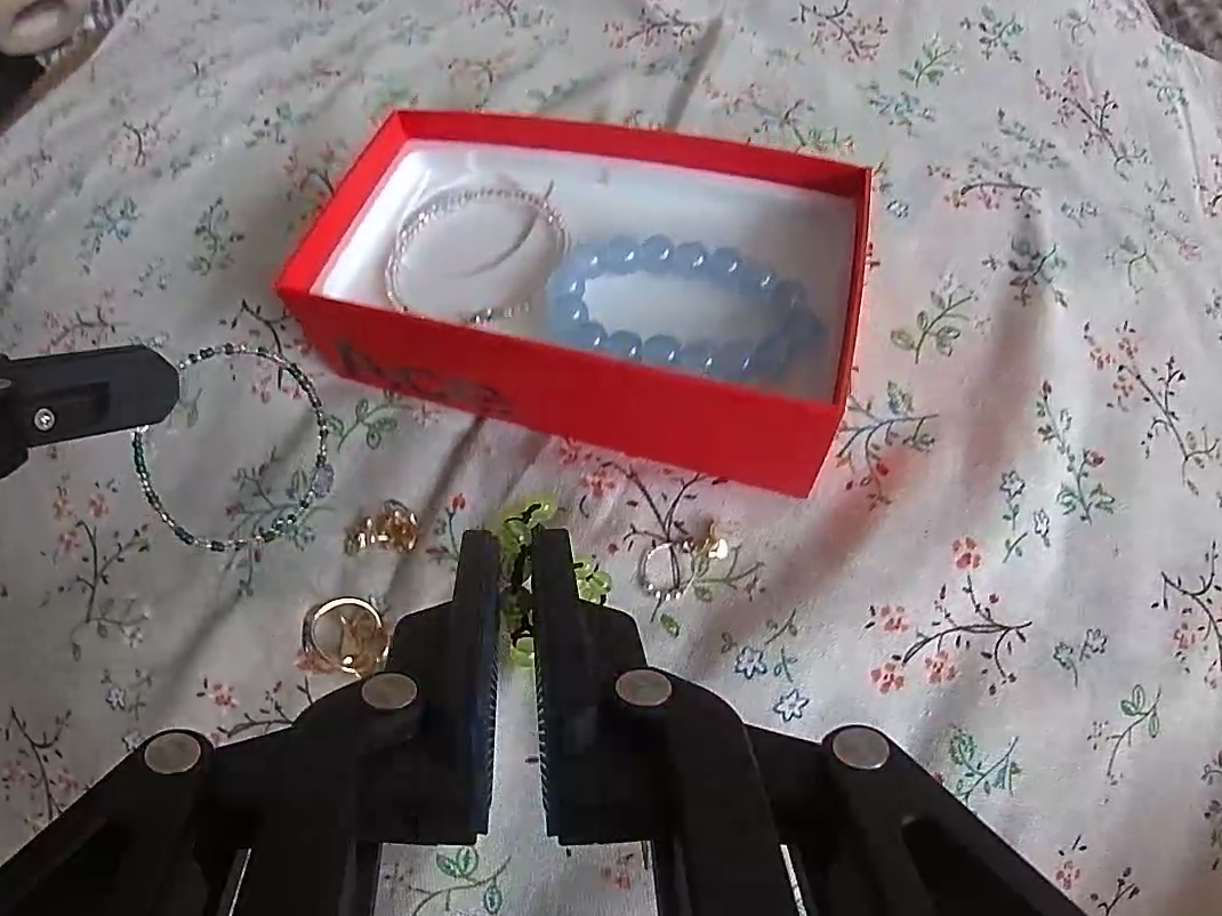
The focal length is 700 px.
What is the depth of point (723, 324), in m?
0.201
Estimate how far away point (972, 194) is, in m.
0.257
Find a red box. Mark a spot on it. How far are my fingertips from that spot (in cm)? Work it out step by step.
Where the fingertips would meet: at (524, 566), depth: about 12.9 cm
Red box: at (770, 440), depth: about 18.2 cm
Ahead = object depth - fingertip depth = 18.2 - 12.9 = 5.3 cm
Right of the fingertips: about 6.7 cm
Down from the fingertips: about -1.8 cm
Straight-line distance = sqrt(ahead^2 + right^2 + down^2) = sqrt(5.3^2 + 6.7^2 + (-1.8)^2) = 8.7 cm
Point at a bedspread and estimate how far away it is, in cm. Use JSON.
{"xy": [1100, 548], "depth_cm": 17.1}
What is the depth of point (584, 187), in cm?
24.7
